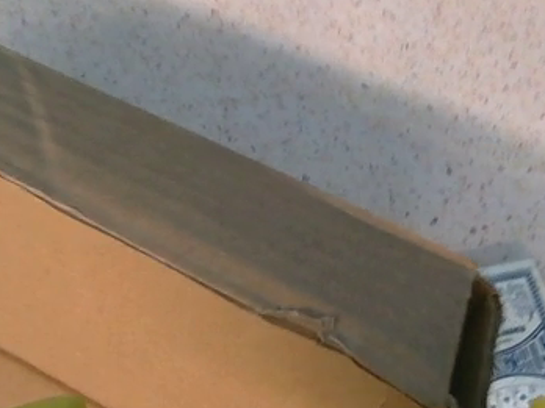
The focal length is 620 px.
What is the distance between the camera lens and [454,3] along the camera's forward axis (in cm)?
38.2

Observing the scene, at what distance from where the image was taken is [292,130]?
347mm

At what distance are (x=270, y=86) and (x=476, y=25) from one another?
13.5 cm

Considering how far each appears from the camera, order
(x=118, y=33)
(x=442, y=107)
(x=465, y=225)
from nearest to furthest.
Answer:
(x=465, y=225) < (x=442, y=107) < (x=118, y=33)

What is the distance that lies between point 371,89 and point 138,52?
0.144 meters

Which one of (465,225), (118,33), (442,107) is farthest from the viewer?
(118,33)

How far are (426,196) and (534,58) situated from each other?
0.118 metres

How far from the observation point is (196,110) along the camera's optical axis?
35.7cm

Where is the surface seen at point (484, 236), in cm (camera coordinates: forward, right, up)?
(31.1, 10.9, -1.7)

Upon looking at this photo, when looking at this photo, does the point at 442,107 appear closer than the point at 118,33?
Yes

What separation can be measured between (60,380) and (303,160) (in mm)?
164

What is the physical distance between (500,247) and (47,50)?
0.955 feet

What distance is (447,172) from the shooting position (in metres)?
0.329

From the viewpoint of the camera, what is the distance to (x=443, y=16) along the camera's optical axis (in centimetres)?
37.8

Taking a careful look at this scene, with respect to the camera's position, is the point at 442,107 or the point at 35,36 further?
the point at 35,36

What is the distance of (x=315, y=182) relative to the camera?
0.332 metres

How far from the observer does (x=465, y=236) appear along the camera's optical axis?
31.2 centimetres

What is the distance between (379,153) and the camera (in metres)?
0.337

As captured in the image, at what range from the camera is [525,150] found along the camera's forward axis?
332 millimetres

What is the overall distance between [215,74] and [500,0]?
0.186 meters

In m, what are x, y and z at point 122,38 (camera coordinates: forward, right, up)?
(0.385, -0.093, 0.103)

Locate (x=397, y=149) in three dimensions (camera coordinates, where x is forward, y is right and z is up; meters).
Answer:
(0.337, 0.069, 0.030)

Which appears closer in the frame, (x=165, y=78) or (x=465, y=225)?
(x=465, y=225)
